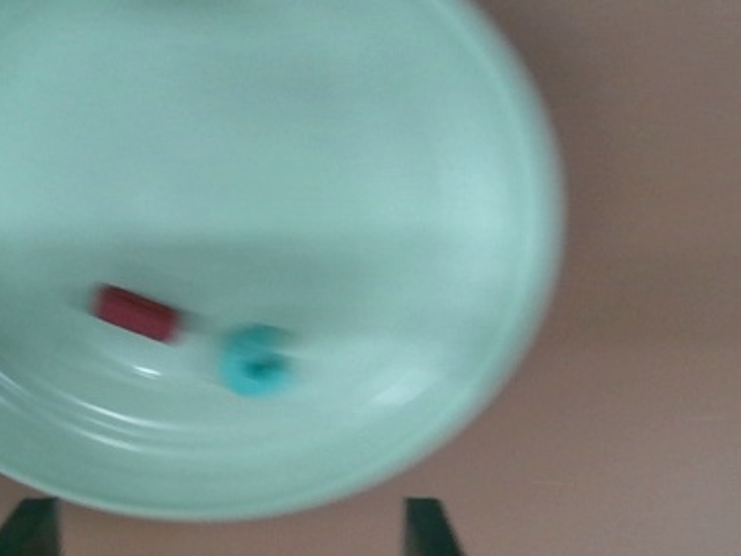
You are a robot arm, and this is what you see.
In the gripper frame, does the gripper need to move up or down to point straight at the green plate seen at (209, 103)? Up.
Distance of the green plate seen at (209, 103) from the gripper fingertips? ~11.2 cm.
